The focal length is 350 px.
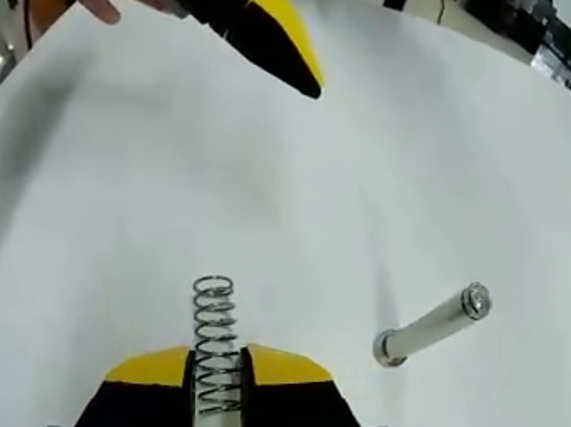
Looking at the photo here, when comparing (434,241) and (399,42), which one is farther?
(399,42)

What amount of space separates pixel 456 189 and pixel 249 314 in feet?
0.525

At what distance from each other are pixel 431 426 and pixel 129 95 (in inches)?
9.45

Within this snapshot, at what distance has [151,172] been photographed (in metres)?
0.163

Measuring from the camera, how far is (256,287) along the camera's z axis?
0.469 ft

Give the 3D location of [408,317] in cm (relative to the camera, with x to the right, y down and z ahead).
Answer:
(5.8, 4.7, 15.2)

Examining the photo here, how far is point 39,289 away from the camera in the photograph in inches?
4.50

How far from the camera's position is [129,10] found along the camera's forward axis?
0.266m

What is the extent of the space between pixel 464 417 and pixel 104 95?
0.869ft

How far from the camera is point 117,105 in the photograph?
18.6 cm

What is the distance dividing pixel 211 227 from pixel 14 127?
13.5 centimetres

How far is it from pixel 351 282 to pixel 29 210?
0.152 m

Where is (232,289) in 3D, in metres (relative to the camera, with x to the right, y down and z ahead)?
(-0.020, 0.031, 0.140)

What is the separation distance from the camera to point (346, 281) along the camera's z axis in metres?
0.155

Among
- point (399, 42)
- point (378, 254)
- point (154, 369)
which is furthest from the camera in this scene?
point (399, 42)

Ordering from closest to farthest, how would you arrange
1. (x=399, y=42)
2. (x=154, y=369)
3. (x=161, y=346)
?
(x=154, y=369), (x=161, y=346), (x=399, y=42)

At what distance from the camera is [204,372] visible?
0.116 m

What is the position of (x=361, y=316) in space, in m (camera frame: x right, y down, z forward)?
(0.034, 0.044, 0.147)

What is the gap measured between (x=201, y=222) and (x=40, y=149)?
0.099 m

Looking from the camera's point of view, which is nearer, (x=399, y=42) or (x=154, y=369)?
(x=154, y=369)

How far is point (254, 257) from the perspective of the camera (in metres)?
0.151

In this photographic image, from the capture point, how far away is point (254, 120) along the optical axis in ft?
0.667
